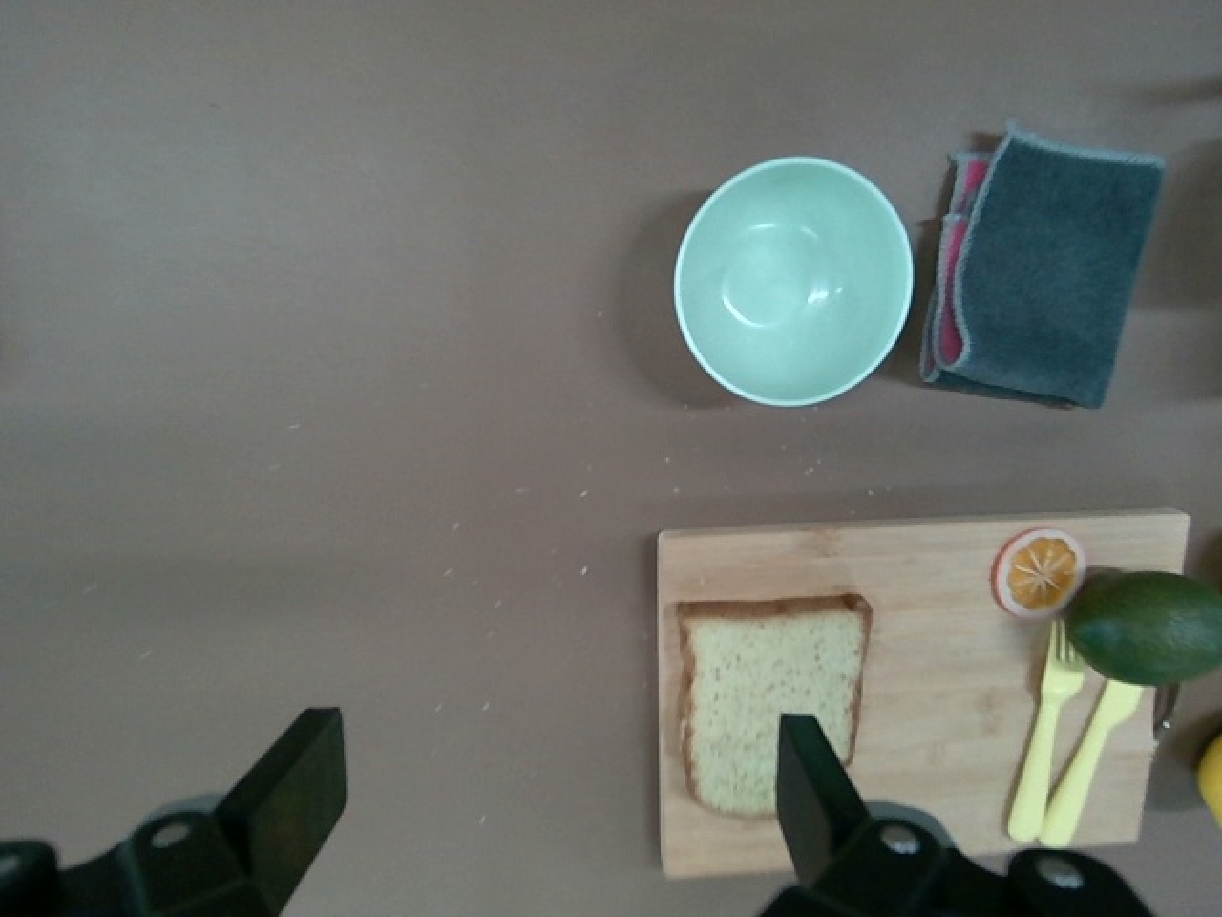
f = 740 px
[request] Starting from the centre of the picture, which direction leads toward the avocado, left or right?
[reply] Right.
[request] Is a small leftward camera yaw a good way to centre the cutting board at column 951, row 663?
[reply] No.
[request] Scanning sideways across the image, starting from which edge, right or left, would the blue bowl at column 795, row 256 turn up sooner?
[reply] Right.
